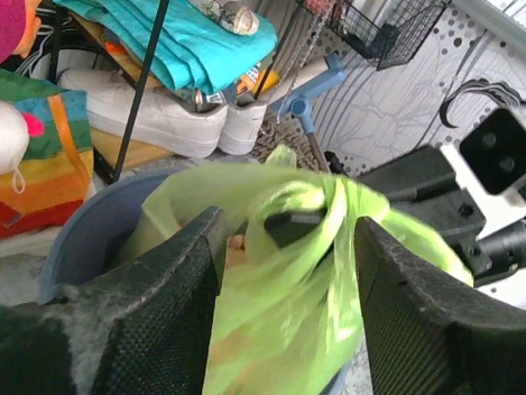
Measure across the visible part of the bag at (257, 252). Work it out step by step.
Actual size ≈ 13.4 cm
Endpoints: (193, 167), (343, 366)
Size in pixels = sqrt((343 - 193)^2 + (366 - 167)^2) = 249 px
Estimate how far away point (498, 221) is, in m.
0.250
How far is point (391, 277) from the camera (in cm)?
9.4
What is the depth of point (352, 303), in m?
0.182
